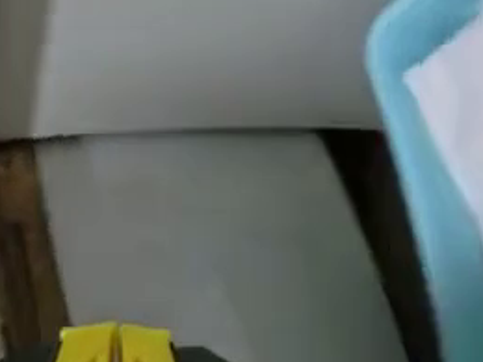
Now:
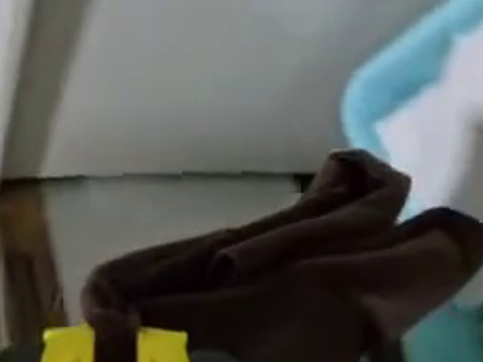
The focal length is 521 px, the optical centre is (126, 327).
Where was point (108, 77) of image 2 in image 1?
[95, 24]
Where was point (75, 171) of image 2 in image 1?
[71, 130]
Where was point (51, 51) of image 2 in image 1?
out of view
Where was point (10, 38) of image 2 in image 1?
out of view
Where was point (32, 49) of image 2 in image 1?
out of view
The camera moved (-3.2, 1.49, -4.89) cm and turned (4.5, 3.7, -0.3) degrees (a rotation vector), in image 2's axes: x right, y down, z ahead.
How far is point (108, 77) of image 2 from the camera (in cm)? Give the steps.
Match in image 1: (95, 24)
Lens distortion: too large to triangulate
Depth by eye ≈ 43.7 cm
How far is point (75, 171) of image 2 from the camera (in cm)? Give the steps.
Match in image 1: (71, 130)
Lens distortion: too large to triangulate
Depth by eye ≈ 56.3 cm
